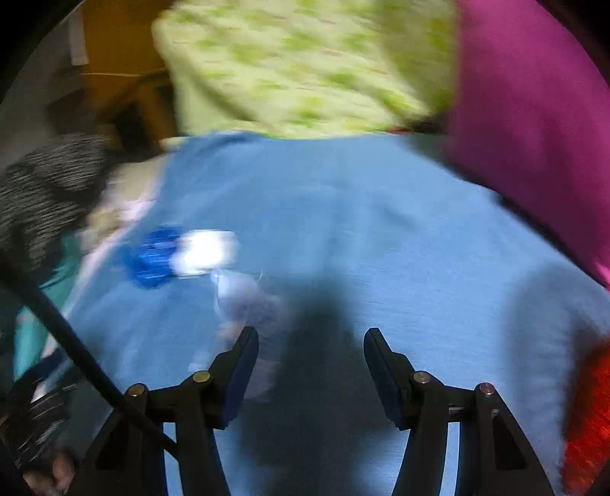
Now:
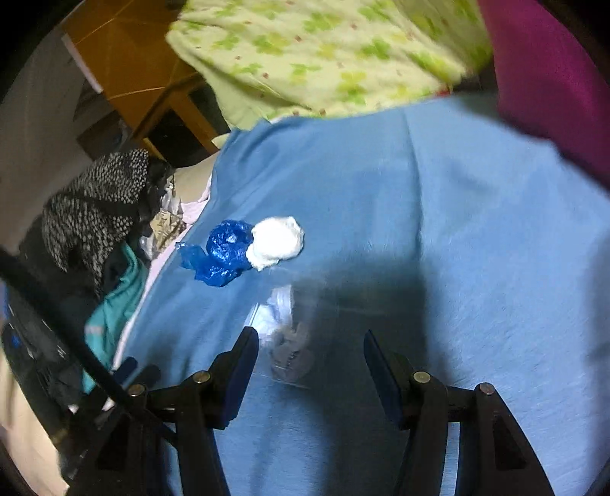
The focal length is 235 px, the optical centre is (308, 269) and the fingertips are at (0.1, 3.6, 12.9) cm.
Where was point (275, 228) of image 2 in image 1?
[206, 241]
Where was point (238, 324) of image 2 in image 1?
[164, 328]
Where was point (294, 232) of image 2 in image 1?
[223, 246]
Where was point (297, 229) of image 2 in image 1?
[228, 243]
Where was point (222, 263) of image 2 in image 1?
[154, 266]
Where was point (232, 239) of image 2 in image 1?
[166, 244]
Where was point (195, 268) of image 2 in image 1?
[128, 268]
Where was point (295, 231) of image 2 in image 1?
[226, 245]
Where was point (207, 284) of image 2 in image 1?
[138, 286]
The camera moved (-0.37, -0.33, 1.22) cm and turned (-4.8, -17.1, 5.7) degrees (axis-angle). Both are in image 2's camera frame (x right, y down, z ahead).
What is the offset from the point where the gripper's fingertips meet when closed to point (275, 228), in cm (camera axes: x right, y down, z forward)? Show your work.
Same point in image 1: (206, 241)
Lens distortion: small
With the camera's turn undone = (206, 241) rotated by (4.8, 17.1, -5.7) degrees = (278, 230)
Shift in x = 278 - 275 = 3 px, too small to triangulate
Depth by eye ~ 24.2 cm
Right of the camera = (x - centre x) * depth / focal length = (275 - 308) * 24.2 / 235 = -3.4 cm
Down from the camera = (y - centre y) * depth / focal length = (228 - 269) * 24.2 / 235 = -4.2 cm
From the fingertips = (right, down, depth) - fingertips = (-3.4, -4.2, 24.2) - (0.1, 3.6, 12.9) = (-3.5, -7.8, 11.3) cm
If I closed now, would that point be between the fingertips? no
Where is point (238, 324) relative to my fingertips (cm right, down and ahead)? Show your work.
Same point in image 1: (164, 328)
Lens distortion: too large to triangulate
Depth by eye ~ 23.9 cm
Right of the camera ~ -7.6 cm
Down from the camera ~ 6.0 cm
From the fingertips = (right, down, depth) - fingertips = (-7.6, 6.0, 23.9) - (0.1, 3.6, 12.9) = (-7.7, 2.4, 11.0) cm
If I closed now, would that point be between the fingertips? no
